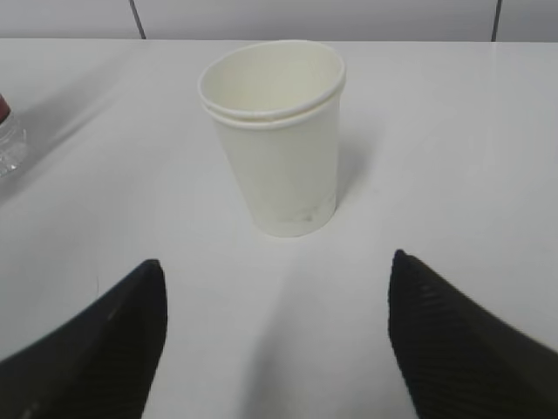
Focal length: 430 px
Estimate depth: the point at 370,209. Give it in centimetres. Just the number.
25.3
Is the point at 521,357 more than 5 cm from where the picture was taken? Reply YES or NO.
YES
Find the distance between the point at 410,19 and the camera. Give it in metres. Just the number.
0.432
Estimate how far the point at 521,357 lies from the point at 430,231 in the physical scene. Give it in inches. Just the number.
6.6
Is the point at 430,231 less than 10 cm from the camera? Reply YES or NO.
NO
